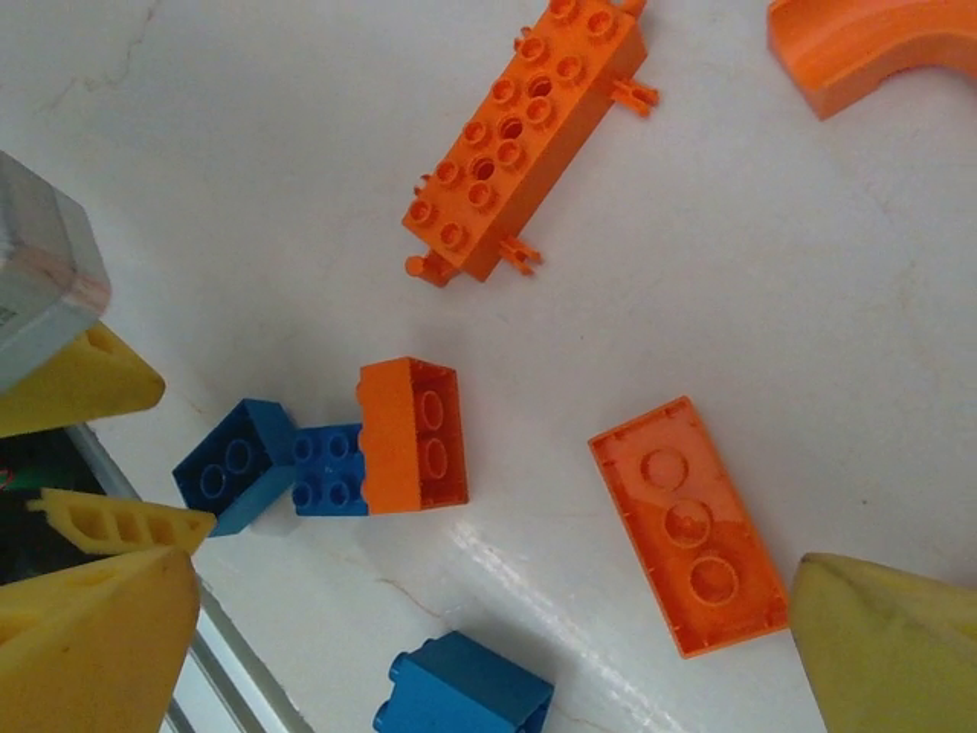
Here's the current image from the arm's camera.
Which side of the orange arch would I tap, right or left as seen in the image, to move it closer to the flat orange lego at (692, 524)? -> right
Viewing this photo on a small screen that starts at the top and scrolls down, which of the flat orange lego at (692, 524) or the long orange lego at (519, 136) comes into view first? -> the long orange lego
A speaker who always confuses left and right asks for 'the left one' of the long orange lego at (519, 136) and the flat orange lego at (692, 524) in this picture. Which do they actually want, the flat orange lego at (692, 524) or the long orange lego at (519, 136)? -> the flat orange lego
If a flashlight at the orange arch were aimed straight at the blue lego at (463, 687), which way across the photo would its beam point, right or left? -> left
